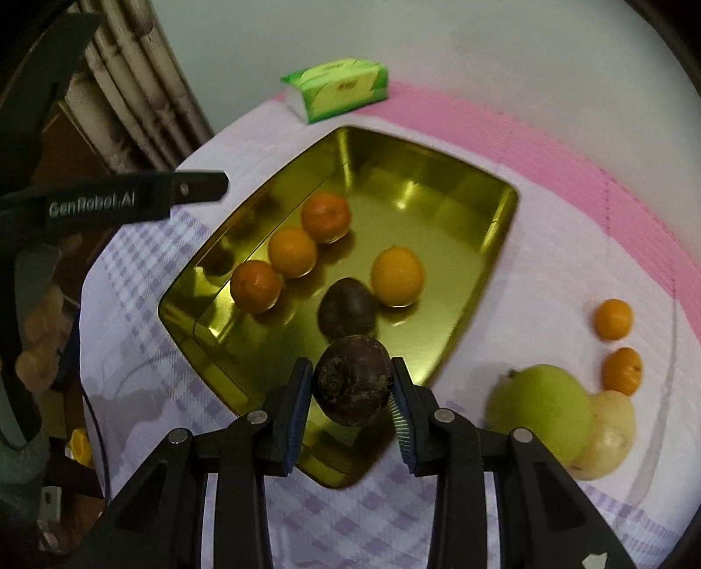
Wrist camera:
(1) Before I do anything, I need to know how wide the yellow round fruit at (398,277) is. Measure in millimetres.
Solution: It measures about 35 mm.
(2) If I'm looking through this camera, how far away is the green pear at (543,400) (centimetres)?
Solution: Close to 10.1 cm.
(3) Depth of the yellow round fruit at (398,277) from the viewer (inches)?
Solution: The depth is 6.4 in.
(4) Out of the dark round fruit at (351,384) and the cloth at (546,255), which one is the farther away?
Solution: The cloth sits farther back.
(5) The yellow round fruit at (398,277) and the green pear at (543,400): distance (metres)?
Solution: Roughly 0.111 m.
